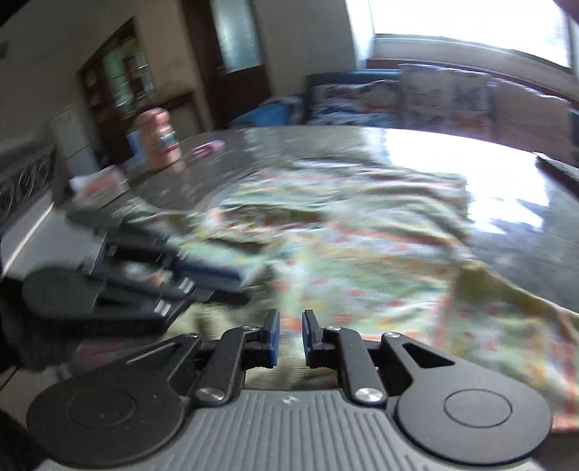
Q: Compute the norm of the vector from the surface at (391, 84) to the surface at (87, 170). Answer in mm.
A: 4500
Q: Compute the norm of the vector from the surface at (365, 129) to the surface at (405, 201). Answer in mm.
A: 326
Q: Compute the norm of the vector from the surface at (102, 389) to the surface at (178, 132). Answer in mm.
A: 3296
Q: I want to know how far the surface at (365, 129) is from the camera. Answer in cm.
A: 55.0
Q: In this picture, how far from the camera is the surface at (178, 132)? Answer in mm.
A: 2752
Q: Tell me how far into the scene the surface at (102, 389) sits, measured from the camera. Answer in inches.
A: 1.9
